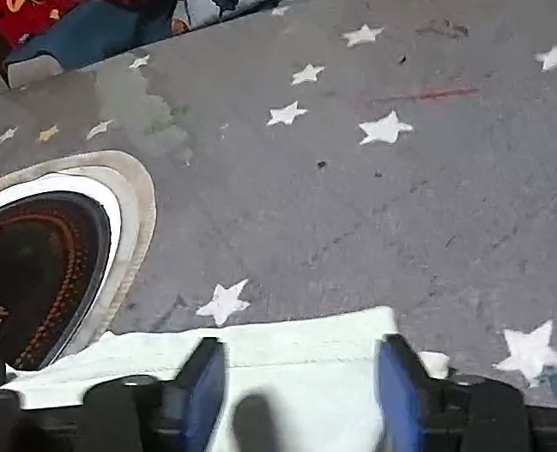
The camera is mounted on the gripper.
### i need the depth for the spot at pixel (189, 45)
About 54.4 centimetres

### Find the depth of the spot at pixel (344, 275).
About 24.9 centimetres

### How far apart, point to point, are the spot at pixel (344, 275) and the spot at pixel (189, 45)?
About 36.1 centimetres

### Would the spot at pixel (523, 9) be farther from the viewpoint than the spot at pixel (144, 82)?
No

